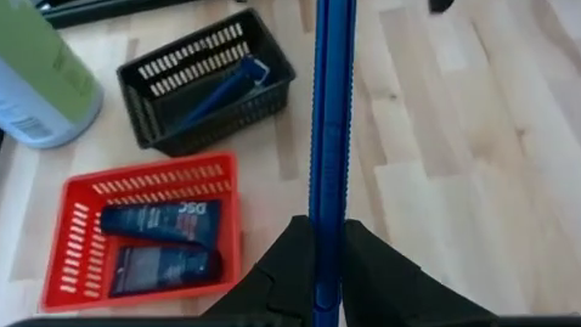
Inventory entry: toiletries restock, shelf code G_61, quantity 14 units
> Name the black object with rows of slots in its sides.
A plastic basket
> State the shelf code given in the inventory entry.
G_61
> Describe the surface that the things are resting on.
They are on a pale wooden surface with a plank pattern.
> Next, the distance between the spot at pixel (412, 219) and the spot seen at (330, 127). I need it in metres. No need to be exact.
0.26 m
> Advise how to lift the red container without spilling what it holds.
Keep it level and lift slowly
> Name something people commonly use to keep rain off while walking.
An umbrella
